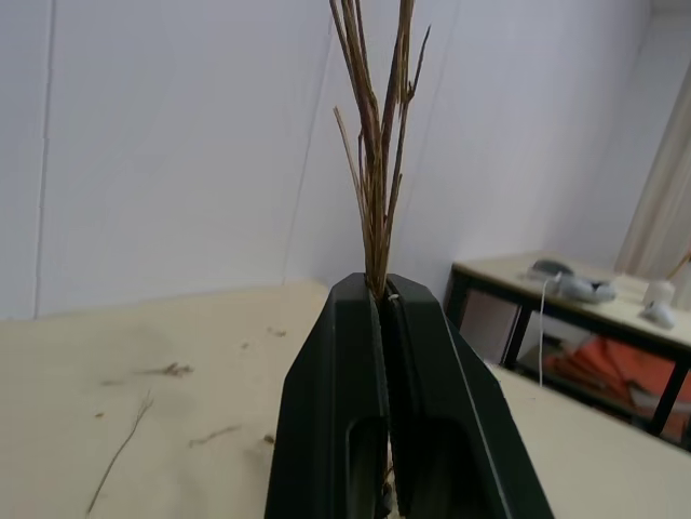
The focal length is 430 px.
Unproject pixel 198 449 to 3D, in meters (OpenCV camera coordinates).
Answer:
(-0.119, 0.154, 0.346)

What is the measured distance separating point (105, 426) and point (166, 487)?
85mm

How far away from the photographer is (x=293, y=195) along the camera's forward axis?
738mm

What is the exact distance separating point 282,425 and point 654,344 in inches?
42.55

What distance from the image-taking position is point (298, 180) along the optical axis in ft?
2.41

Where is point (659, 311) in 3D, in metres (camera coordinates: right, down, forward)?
(0.721, 0.117, 0.960)

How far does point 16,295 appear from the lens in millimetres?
485

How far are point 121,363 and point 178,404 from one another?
0.299 feet

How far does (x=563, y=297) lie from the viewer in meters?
0.98

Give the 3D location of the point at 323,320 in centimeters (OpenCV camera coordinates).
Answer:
(-0.4, 1.0, 7.3)

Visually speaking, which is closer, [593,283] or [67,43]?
[67,43]

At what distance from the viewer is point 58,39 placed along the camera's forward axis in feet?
1.47

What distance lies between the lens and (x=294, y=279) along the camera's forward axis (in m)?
0.81

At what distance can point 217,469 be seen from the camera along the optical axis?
13.00 inches

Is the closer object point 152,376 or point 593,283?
point 152,376

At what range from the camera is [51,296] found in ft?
1.69

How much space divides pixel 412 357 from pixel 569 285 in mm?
1039

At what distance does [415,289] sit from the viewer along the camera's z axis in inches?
3.25

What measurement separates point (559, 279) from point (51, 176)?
3.273ft

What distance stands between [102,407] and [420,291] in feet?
1.25
